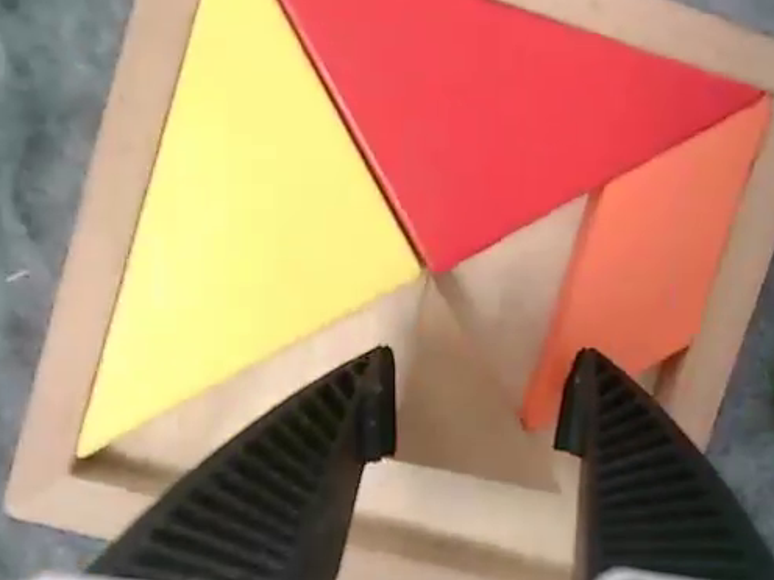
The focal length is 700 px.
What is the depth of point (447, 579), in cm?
13.5
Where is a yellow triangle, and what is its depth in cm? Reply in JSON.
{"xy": [241, 197], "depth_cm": 12.6}
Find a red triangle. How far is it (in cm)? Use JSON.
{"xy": [473, 89], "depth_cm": 12.8}
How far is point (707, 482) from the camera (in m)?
0.09
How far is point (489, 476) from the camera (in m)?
0.14
